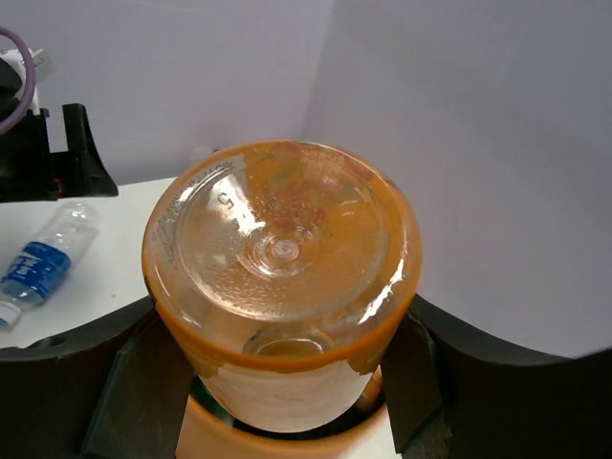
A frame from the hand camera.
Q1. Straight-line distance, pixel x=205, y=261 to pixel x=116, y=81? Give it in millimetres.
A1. 666mm

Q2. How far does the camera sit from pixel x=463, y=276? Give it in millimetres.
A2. 606mm

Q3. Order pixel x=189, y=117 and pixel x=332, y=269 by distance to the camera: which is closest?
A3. pixel x=332, y=269

